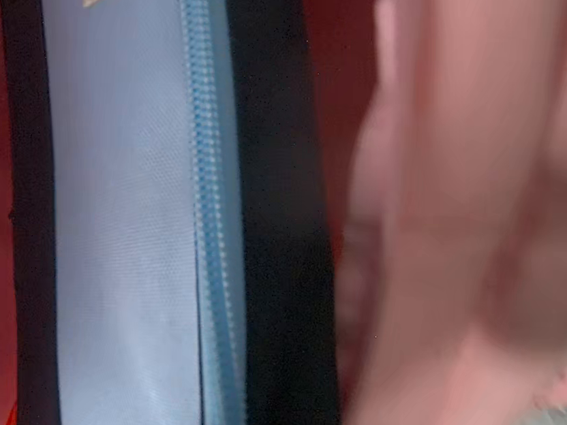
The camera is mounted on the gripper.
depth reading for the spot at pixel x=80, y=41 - 4.5 inches
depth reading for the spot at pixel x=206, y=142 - 3.2 inches
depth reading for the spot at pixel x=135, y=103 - 3.9 inches
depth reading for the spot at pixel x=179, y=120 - 3.5 inches
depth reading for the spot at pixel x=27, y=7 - 5.2 inches
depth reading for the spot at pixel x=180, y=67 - 3.5 inches
